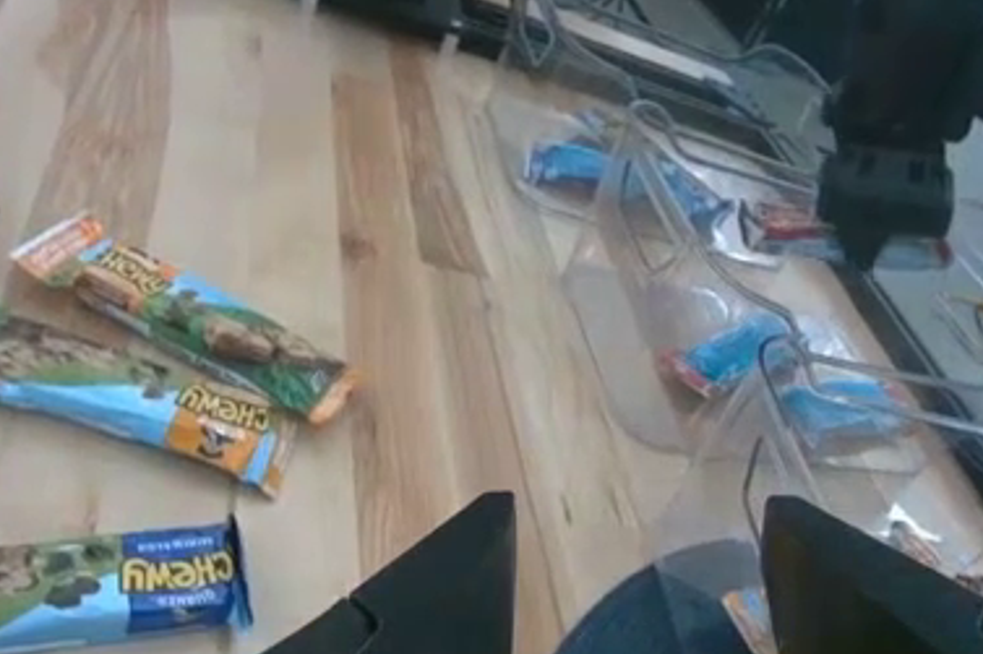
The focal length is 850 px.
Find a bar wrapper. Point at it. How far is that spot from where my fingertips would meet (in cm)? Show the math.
Where the fingertips would meet: pixel (645, 527), depth ≈ 10.9 cm
Bar wrapper: pixel (129, 285), depth ≈ 33.4 cm
Forward = object depth - fingertip depth = 33.4 - 10.9 = 22.5 cm
Right of the fingertips ≈ -18.3 cm
Down from the fingertips ≈ -5.7 cm
Distance = sqrt(forward^2 + right^2 + down^2) = sqrt(22.5^2 + (-18.3)^2 + (-5.7)^2) = 29.6 cm
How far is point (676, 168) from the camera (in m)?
0.639
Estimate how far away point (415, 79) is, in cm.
60.9
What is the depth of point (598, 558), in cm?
36.3
